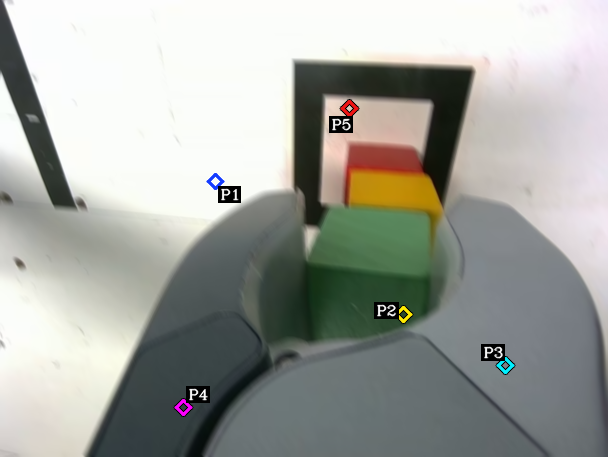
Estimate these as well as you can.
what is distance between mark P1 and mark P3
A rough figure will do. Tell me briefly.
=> Straight-line distance, mark P1 to mark P3: 9 in.
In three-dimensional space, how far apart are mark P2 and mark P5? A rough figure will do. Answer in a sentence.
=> The distance separating mark P2 and mark P5 is roughly 6 in.
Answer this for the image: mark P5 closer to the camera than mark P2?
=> No
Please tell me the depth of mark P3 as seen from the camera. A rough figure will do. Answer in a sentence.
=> The estimated depth of mark P3 from the camera is 2 in.
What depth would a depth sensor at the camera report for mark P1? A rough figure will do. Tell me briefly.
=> The camera depth at mark P1 is 10 in.
